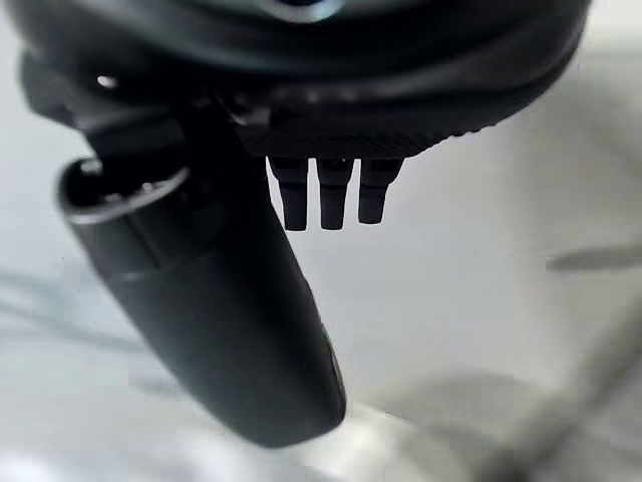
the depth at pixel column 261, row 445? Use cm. Close to 11.3 centimeters.
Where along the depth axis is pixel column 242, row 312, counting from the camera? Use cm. I'd say 7.1 centimeters.
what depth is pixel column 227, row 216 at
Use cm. Maybe 6.1 centimeters.
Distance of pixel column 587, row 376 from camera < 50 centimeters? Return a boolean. true
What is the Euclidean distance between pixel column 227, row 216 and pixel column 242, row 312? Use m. Roughly 0.024 meters.
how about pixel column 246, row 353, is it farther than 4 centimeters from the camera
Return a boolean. true
